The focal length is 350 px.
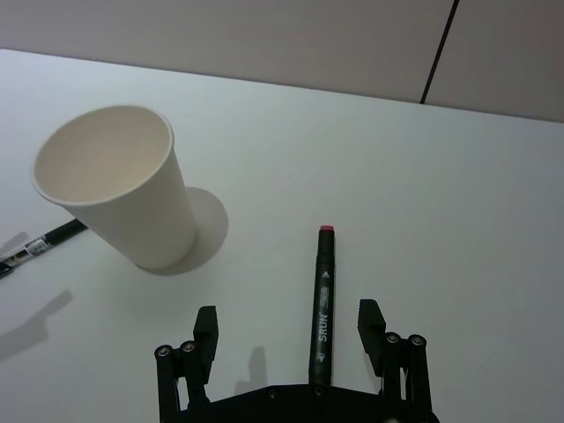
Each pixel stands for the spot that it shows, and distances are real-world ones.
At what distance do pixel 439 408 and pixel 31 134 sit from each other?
483 mm

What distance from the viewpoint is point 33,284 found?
11.50 inches

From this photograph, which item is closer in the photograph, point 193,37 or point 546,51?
point 546,51

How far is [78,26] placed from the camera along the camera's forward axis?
0.442 metres

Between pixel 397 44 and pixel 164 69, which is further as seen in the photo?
pixel 164 69

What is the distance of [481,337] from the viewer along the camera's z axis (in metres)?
0.249

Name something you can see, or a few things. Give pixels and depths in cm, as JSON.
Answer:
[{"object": "marker pen", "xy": [322, 304], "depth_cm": 24.8}]

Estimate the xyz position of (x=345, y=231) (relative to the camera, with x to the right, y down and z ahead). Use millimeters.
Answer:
(57, 17, 303)

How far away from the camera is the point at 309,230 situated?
1.001 ft

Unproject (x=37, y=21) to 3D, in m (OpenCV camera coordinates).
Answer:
(-0.319, -0.250, 0.453)

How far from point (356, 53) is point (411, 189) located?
16.1 cm

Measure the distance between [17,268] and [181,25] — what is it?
307 mm

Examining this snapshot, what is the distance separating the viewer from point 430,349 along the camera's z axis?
24.6 cm

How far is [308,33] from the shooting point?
1.201 feet

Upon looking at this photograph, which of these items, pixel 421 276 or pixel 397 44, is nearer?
pixel 421 276

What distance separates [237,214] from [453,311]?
0.636 ft

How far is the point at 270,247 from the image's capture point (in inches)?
11.72

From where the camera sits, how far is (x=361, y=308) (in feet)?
0.518
